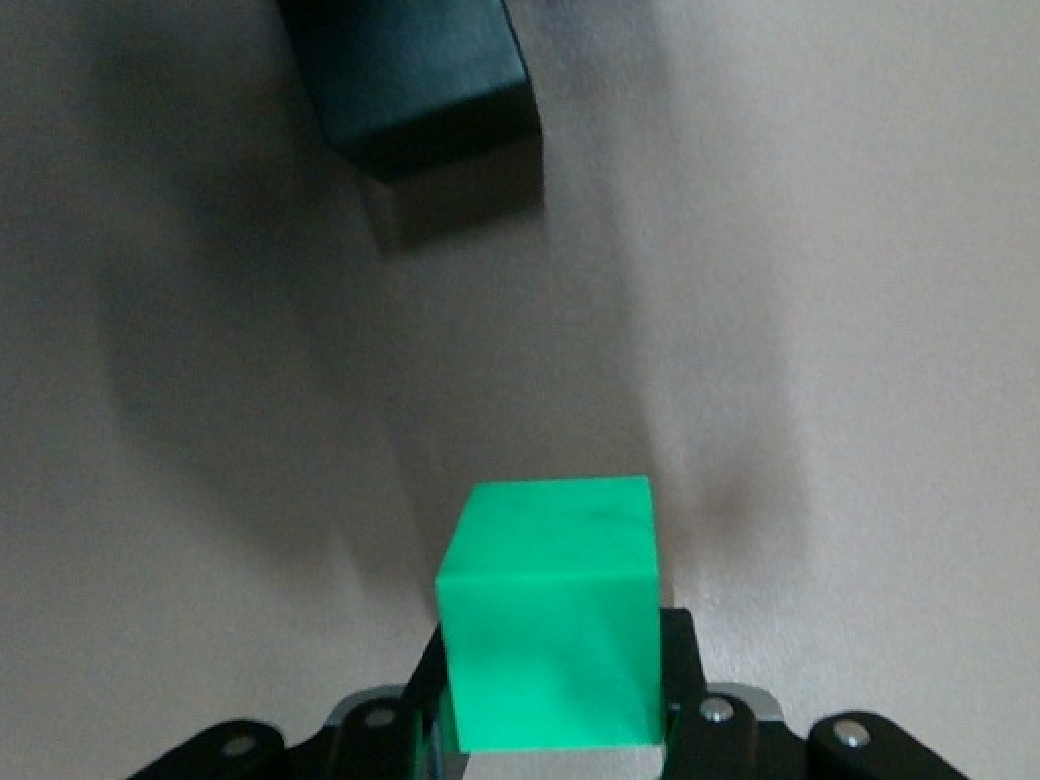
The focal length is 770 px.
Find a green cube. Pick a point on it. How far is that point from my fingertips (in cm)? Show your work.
Where the fingertips would meet: pixel (567, 649), depth ~ 16.4 cm
Green cube: pixel (548, 580), depth ~ 12.5 cm
Ahead = object depth - fingertip depth = 12.5 - 16.4 = -3.9 cm
Right of the fingertips ~ 0.0 cm
Down from the fingertips ~ -2.6 cm
Straight-line distance = sqrt(ahead**2 + right**2 + down**2) = sqrt((-3.9)**2 + 0.0**2 + (-2.6)**2) = 4.7 cm
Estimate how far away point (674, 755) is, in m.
0.103
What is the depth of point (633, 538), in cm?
13.7
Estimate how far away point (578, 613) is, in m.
0.126
